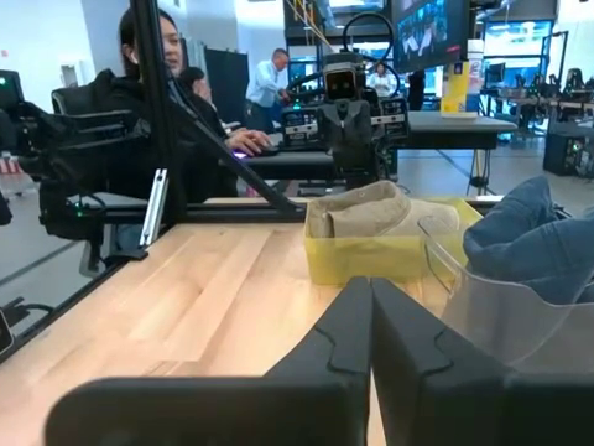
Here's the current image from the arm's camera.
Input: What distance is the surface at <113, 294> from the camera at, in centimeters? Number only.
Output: 54.2
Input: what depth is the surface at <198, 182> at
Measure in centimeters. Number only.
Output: 86.4
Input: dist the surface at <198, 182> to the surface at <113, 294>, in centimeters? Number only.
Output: 36.8
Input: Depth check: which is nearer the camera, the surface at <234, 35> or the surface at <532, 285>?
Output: surface at <532, 285>
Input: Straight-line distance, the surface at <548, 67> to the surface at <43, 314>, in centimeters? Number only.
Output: 549.9
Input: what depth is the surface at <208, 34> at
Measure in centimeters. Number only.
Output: 456.1
